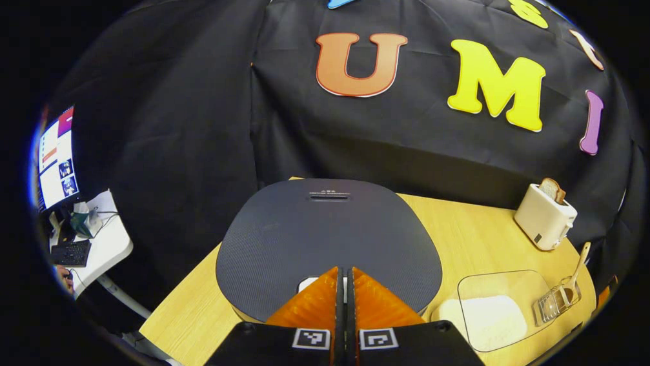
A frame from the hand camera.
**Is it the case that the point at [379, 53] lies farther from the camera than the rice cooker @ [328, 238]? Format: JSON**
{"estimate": true}

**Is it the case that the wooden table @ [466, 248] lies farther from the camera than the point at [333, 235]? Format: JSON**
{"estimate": true}

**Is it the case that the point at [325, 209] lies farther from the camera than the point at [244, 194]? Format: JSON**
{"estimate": false}

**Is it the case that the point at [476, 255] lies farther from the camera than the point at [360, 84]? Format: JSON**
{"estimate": false}

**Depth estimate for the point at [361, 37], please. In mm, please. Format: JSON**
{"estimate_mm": 509}

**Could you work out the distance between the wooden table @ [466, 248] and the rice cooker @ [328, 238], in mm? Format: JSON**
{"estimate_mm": 398}

